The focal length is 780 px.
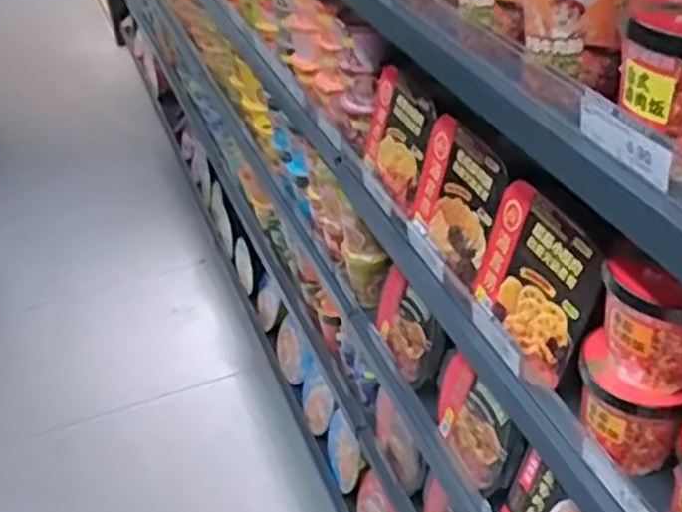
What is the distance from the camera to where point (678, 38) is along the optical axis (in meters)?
0.492

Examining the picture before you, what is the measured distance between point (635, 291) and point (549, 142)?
0.444m

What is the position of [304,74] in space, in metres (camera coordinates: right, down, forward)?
(-0.064, -0.325, 1.427)

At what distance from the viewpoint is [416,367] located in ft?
3.992

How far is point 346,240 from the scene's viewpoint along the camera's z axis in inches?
55.22

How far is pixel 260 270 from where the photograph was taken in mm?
2430

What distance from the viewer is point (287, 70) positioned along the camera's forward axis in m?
1.530

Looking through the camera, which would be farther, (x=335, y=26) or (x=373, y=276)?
(x=373, y=276)

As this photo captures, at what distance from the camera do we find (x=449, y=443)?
3.673ft

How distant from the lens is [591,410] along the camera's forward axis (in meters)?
0.688

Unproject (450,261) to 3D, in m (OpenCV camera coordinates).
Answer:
(0.133, 0.007, 0.939)

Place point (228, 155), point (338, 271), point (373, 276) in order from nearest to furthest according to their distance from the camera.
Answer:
point (373, 276), point (338, 271), point (228, 155)

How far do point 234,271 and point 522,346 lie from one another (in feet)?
6.305

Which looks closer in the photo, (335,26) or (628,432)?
(628,432)

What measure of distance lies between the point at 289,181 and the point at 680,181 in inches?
51.92

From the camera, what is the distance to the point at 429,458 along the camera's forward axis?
4.340ft

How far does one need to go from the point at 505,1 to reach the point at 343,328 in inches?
41.09

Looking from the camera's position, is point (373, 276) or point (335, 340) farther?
point (335, 340)

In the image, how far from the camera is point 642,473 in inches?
26.96

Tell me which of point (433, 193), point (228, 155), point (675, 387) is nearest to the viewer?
point (675, 387)

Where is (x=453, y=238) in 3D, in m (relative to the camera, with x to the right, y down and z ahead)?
(0.137, -0.021, 0.942)

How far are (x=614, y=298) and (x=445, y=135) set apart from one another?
0.390 meters

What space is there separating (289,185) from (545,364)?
1.109m
